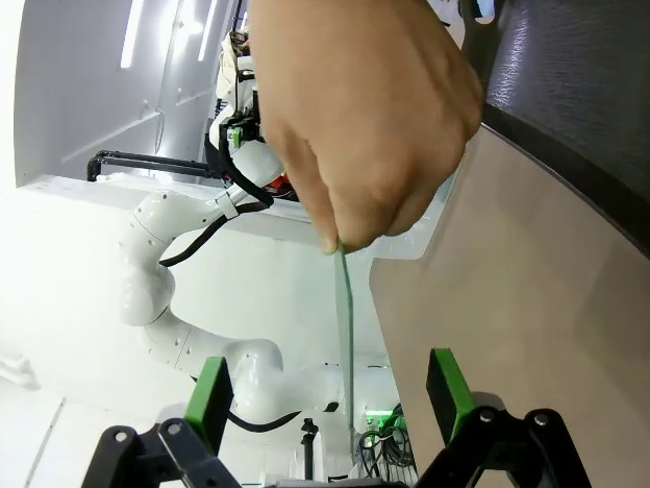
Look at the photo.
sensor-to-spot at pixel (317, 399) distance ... 0.8 m
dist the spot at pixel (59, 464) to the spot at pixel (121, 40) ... 3.3 m
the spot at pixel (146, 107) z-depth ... 3.4 m
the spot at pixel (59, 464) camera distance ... 1.9 m
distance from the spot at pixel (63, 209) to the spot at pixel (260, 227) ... 1.1 m
